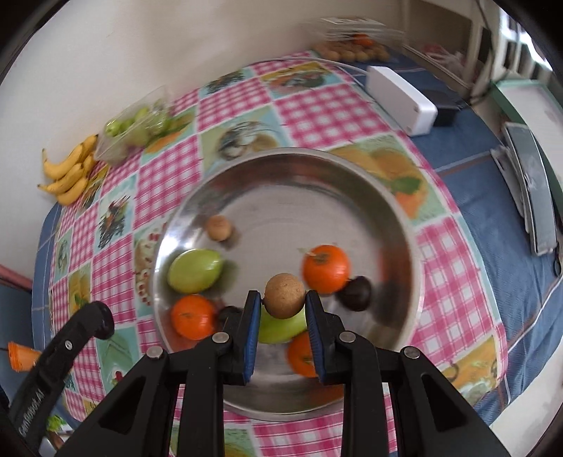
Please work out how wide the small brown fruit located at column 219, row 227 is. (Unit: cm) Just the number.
2.7
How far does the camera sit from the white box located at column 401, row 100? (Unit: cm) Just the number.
18.6
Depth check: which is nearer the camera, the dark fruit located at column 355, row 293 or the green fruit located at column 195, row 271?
dark fruit
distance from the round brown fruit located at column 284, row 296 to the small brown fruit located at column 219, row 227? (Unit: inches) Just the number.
4.3
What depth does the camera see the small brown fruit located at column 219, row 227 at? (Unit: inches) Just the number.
7.7
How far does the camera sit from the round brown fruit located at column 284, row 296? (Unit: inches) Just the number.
4.5
